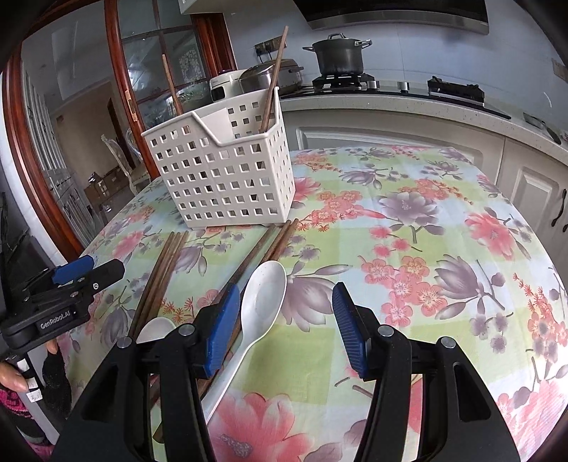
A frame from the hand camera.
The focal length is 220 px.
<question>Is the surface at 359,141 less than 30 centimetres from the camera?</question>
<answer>nope</answer>
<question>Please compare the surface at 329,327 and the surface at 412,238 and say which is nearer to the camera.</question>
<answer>the surface at 329,327</answer>
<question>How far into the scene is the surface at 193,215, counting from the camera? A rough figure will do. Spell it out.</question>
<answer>twenty-six centimetres</answer>
